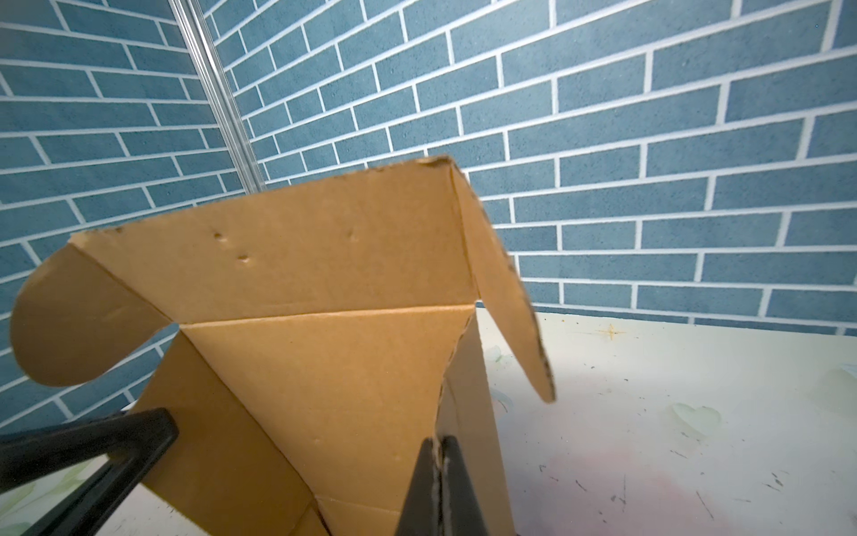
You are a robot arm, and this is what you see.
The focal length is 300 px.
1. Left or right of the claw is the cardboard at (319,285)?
left
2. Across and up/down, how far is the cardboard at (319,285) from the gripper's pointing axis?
left 1.6 inches, up 1.4 inches
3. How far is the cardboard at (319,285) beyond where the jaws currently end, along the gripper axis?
1.4 inches
